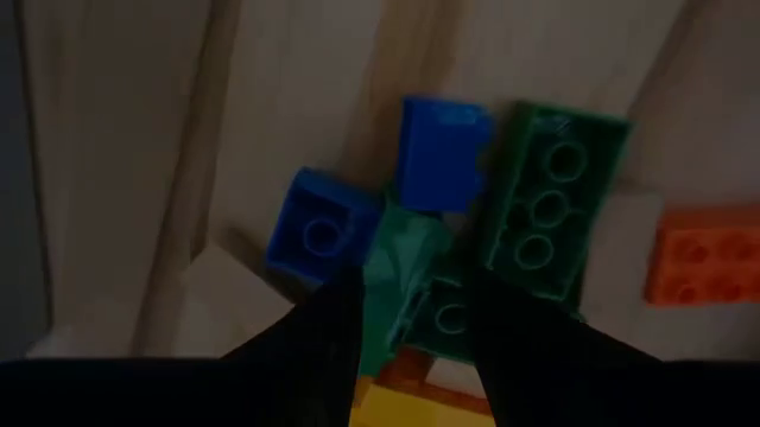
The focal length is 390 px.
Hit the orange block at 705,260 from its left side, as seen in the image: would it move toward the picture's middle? No.
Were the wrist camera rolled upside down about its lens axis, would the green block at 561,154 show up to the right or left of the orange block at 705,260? Right.
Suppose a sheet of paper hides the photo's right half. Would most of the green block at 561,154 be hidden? Yes.
